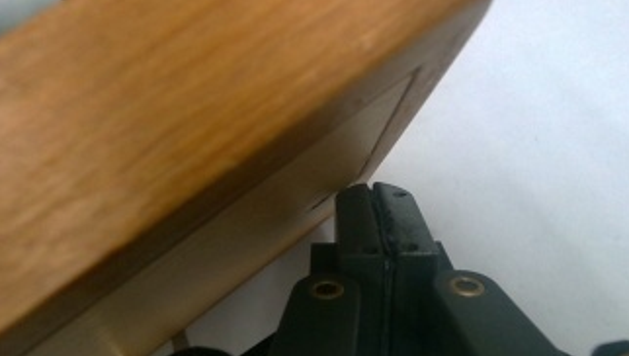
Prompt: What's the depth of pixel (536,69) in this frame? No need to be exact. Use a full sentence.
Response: From the look of it, pixel (536,69) is 156 millimeters from the camera.

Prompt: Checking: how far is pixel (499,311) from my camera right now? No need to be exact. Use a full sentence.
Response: From where the picture was taken, pixel (499,311) is about 62 millimeters away.

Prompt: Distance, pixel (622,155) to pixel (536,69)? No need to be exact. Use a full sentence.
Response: Measured point to point, pixel (622,155) and pixel (536,69) are 44 millimeters apart.

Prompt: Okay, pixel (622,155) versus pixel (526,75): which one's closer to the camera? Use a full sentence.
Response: Comparing pixel (622,155) and pixel (526,75), the smaller distance from the camera belongs to pixel (622,155).

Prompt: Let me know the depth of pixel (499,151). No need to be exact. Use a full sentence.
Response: In camera coordinates, pixel (499,151) has a depth of 144 millimeters.

